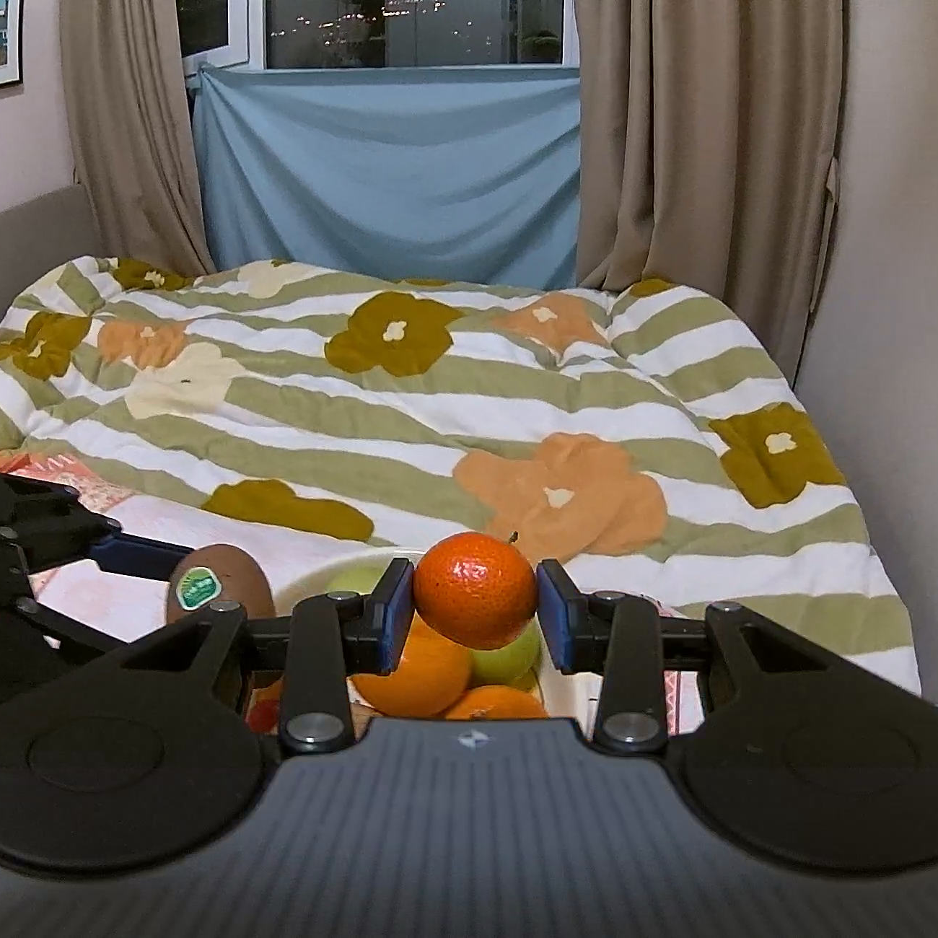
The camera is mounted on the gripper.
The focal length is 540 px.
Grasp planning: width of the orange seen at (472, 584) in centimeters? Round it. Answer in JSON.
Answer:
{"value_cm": 3}
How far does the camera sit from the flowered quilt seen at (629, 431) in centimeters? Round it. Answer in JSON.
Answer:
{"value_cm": 76}
